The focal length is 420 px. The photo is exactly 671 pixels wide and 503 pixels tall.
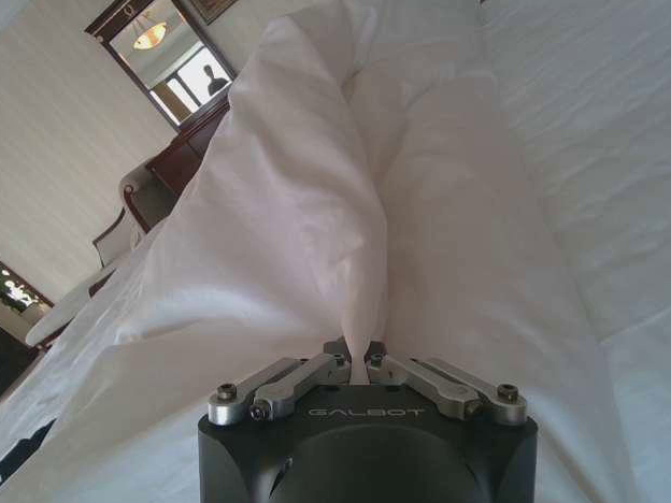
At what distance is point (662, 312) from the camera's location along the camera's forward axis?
285mm

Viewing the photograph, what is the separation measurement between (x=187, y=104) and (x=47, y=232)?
192.1 centimetres

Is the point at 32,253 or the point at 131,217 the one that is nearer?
the point at 131,217

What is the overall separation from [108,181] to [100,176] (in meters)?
0.07

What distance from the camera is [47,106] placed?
3.46m

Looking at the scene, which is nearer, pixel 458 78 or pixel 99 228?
pixel 458 78

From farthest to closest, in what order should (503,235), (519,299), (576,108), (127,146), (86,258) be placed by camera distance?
1. (86,258)
2. (127,146)
3. (576,108)
4. (503,235)
5. (519,299)

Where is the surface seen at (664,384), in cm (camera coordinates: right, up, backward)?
(19.9, -8.1, -25.4)

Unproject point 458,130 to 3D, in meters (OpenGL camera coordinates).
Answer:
(0.132, 0.129, -0.449)

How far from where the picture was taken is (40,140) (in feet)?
11.77

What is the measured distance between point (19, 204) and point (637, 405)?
188.37 inches

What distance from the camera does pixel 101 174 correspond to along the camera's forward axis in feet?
12.30

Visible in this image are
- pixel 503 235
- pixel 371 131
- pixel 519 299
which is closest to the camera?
pixel 519 299

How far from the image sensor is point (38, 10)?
3.15 metres

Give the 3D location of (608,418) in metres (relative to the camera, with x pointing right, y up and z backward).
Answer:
(0.152, -0.094, -0.234)

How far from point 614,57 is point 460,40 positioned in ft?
0.92

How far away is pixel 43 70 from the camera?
10.951ft

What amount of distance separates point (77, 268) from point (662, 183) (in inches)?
187.84

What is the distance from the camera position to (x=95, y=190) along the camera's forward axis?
150.23 inches

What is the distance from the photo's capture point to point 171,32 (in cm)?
323.0

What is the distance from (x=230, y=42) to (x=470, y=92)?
3.23m

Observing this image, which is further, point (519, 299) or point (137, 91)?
point (137, 91)

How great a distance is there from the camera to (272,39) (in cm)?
47.1
